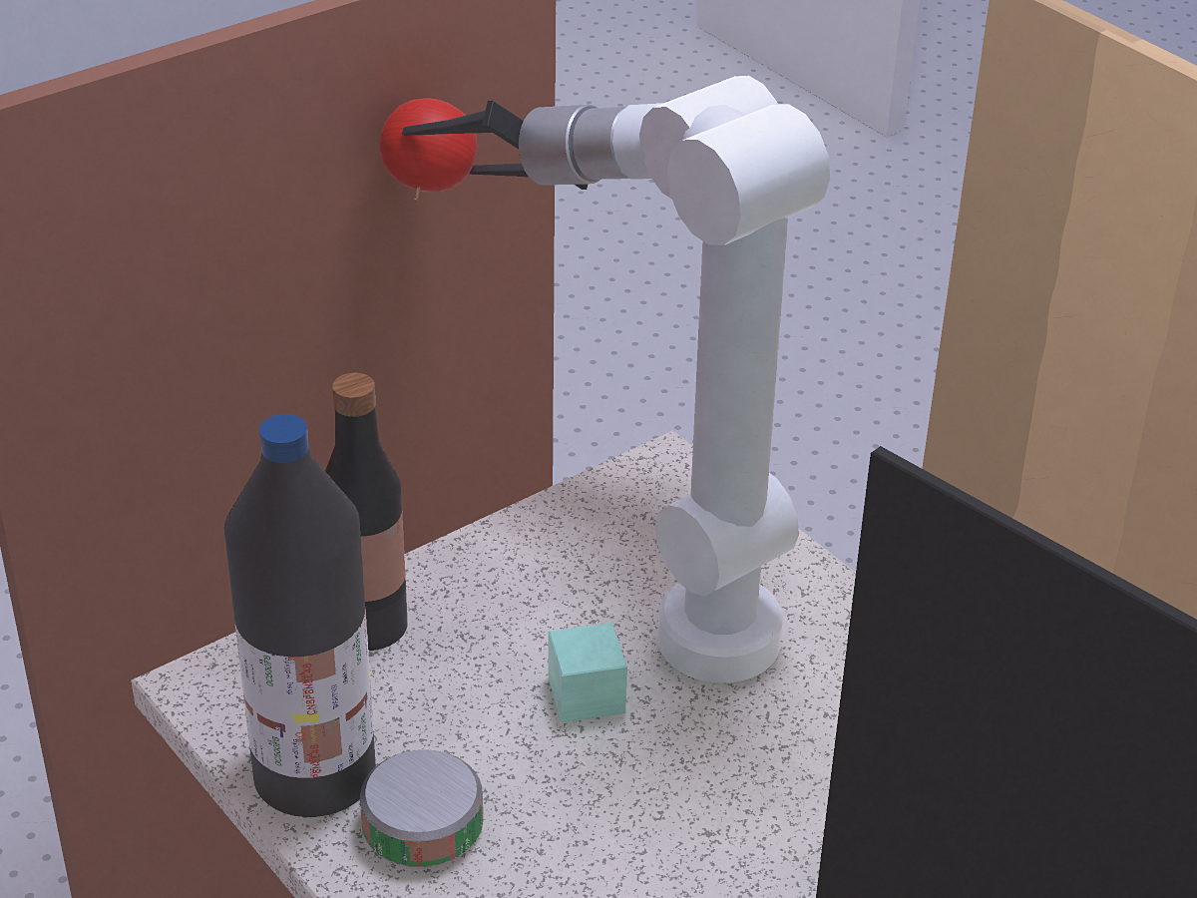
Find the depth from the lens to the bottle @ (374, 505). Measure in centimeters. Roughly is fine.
Estimated at 154 centimetres.
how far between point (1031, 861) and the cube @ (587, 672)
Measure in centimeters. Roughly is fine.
approx 50 centimetres
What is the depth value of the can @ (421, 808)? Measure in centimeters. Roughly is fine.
About 145 centimetres from the camera.
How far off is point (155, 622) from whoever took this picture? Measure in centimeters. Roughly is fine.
About 185 centimetres.
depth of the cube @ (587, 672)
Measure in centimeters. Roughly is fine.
I'd say 154 centimetres.
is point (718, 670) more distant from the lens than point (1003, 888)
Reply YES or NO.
YES
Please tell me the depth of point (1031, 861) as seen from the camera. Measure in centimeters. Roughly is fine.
Depth: 111 centimetres.
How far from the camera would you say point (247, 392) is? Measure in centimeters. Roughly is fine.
178 centimetres.
